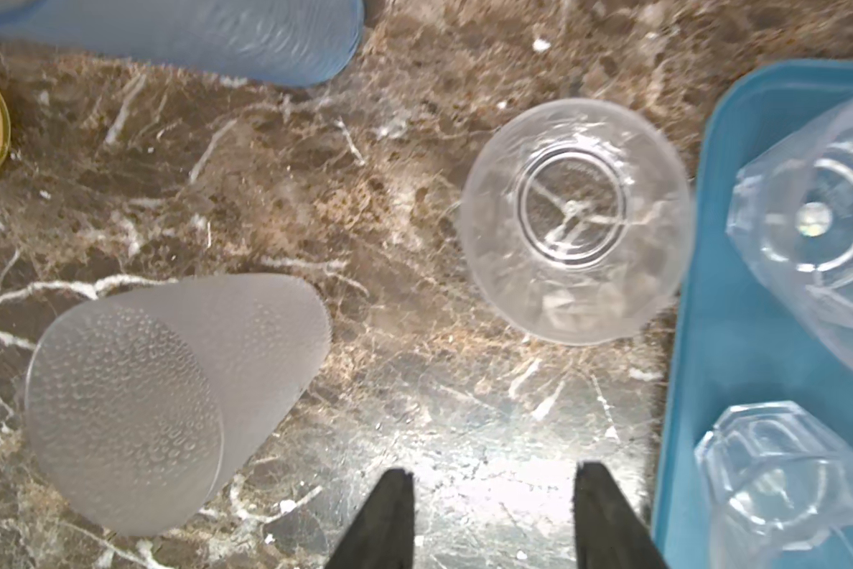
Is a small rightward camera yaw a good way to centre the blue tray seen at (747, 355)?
yes
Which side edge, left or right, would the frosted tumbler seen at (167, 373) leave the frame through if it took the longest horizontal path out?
right
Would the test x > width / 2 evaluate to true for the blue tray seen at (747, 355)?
yes
